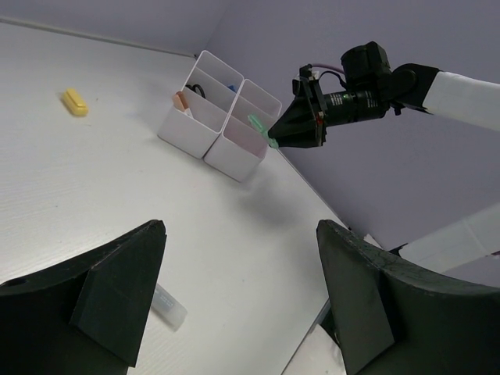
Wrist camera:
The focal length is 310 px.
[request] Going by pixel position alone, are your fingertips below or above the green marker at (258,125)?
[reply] The fingertips appear below the green marker at (258,125) in the photo.
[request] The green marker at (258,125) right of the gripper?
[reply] yes
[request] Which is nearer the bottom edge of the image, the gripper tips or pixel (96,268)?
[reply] Pixel (96,268) is nearer the bottom of the image than the gripper tips.
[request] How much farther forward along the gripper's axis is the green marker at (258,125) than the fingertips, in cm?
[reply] Estimated 34.9 cm.
